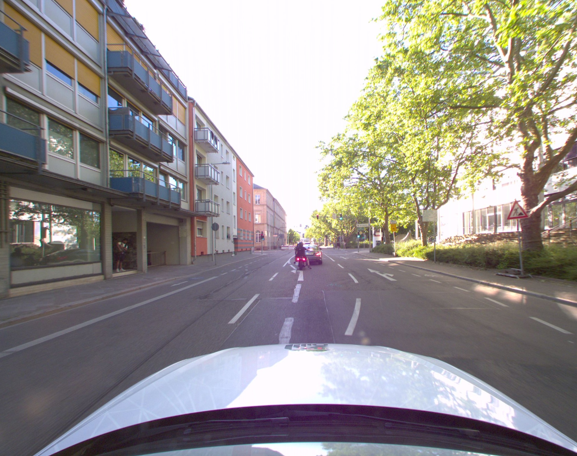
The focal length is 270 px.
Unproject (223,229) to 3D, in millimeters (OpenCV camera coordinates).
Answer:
(-6620, 180, 27983)

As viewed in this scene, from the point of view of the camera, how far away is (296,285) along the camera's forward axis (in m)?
9.54

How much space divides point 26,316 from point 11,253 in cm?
335

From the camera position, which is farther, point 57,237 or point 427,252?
point 427,252

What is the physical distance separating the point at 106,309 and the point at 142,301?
39.4 inches

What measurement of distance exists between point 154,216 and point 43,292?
8110mm

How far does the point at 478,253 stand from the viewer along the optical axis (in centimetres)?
1317

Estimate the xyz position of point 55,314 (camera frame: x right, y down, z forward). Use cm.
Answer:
(-570, 212, 676)

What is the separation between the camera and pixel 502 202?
2834cm

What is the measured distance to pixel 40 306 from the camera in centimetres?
713

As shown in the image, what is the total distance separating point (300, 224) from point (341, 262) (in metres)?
42.5

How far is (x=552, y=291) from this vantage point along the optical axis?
7.32 meters

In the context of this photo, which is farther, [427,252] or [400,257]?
[400,257]

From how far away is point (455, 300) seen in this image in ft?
21.4

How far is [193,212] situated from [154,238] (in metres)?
3.97

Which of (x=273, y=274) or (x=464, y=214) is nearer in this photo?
(x=273, y=274)

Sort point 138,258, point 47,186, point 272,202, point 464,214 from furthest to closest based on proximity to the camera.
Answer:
point 272,202 > point 464,214 > point 138,258 > point 47,186

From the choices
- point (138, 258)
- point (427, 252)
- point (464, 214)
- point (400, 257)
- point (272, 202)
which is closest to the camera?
point (138, 258)

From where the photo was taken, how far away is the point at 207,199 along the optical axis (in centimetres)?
2354

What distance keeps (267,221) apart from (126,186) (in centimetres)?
4758

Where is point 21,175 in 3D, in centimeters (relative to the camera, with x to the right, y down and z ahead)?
(-770, -148, 824)

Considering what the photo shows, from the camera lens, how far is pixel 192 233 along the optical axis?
2041 cm

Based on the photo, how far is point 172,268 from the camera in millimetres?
17399
